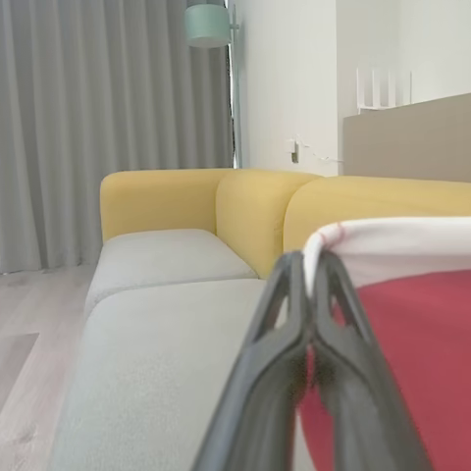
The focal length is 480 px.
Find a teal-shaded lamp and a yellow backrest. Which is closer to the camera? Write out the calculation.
Teal-shaded lamp: at (207, 19), depth ≈ 297.8 cm
Yellow backrest: at (333, 200), depth ≈ 125.3 cm
Compare the depths: 125.3 < 297.8
Closer to the camera: yellow backrest
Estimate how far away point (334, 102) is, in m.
1.871
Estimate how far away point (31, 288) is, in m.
2.799
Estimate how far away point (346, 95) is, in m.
1.853
